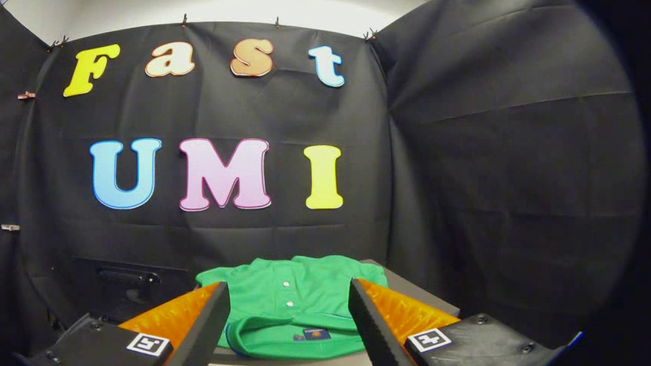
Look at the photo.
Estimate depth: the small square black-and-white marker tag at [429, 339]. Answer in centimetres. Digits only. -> 6.7
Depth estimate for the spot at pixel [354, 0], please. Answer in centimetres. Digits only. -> 123.0
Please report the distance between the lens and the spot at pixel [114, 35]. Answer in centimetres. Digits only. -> 70.0
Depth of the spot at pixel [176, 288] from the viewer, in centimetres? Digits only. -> 42.9
